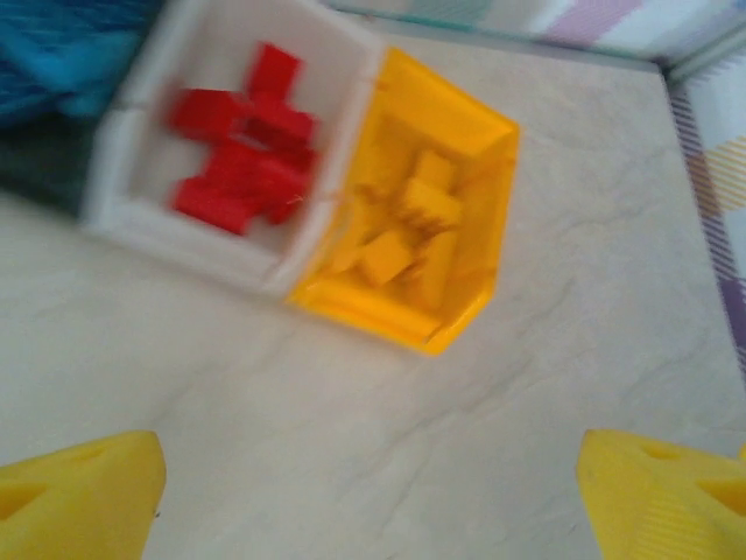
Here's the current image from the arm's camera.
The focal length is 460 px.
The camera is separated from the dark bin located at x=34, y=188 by 27.7 centimeters.
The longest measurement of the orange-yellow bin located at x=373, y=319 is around 18.5 centimeters.
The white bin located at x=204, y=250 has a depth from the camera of 27.7 centimeters.
